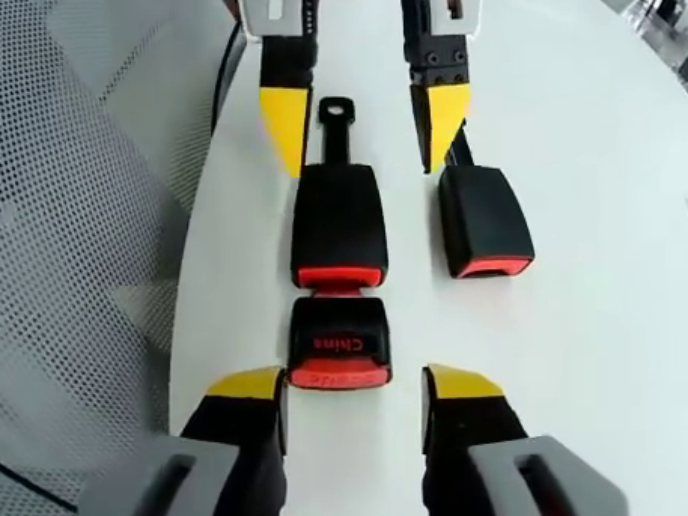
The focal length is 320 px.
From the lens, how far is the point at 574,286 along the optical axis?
20.3 centimetres

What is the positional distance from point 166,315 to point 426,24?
21.8cm

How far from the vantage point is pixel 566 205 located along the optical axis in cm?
23.2

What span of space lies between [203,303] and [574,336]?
0.845ft

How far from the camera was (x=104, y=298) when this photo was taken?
0.460 feet

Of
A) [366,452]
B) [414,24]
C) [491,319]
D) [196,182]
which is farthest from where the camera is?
[196,182]

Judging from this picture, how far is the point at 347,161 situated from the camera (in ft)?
0.700

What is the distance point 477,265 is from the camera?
0.566ft

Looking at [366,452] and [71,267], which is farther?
[366,452]

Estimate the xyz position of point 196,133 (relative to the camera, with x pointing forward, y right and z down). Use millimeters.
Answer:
(225, -121, -100)

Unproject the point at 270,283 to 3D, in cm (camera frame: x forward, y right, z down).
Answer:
(18.7, -4.4, 1.6)

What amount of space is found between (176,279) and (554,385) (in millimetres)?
270

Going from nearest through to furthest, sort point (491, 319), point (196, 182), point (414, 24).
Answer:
point (414, 24) < point (491, 319) < point (196, 182)

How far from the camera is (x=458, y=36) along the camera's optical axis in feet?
0.355

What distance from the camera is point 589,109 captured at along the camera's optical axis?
291 mm

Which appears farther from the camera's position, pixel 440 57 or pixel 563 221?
pixel 563 221

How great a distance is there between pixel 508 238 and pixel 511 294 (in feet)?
0.153

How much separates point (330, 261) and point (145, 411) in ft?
0.474

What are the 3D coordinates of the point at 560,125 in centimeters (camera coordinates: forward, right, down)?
(27.0, 24.1, -14.2)

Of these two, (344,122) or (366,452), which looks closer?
(366,452)

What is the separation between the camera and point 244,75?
25.4cm

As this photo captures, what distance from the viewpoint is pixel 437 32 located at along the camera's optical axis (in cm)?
10.6

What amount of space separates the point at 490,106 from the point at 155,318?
0.336 metres
